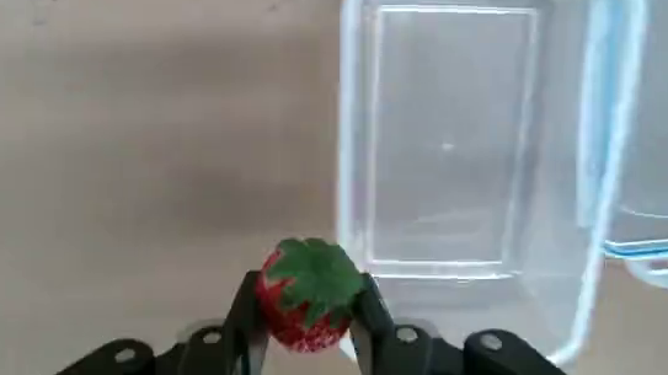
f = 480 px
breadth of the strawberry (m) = 0.028
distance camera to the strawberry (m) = 0.132
